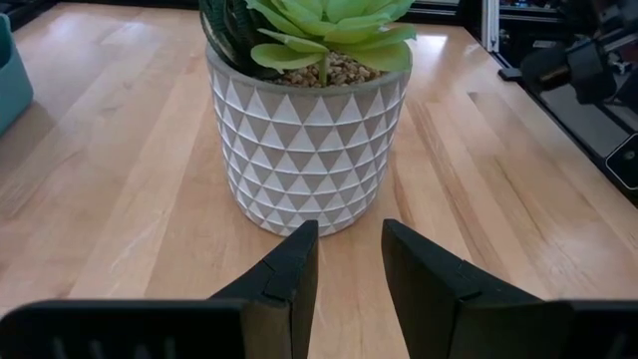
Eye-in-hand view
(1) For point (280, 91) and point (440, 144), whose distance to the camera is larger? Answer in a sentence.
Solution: Comparing point (280, 91) with point (440, 144), the object at greater depth is point (440, 144).
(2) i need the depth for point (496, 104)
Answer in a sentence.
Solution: Point (496, 104) appears at a camera distance of 41.2 cm.
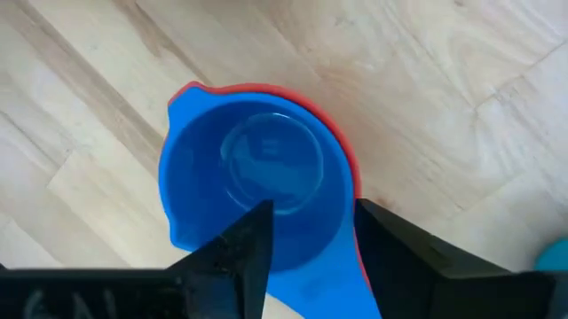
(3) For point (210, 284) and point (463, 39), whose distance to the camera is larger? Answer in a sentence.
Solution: Comparing point (210, 284) with point (463, 39), the object at greater depth is point (463, 39).
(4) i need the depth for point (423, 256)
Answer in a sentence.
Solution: Point (423, 256) appears at a camera distance of 6.3 cm.
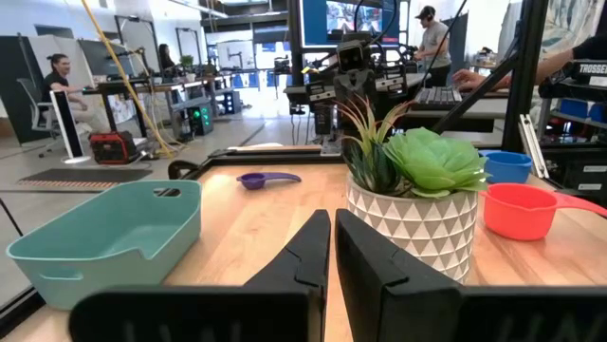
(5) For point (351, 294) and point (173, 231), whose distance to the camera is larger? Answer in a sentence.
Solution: Comparing point (351, 294) with point (173, 231), the object at greater depth is point (173, 231).
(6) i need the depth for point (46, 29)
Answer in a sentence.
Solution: Point (46, 29) appears at a camera distance of 399.6 cm.
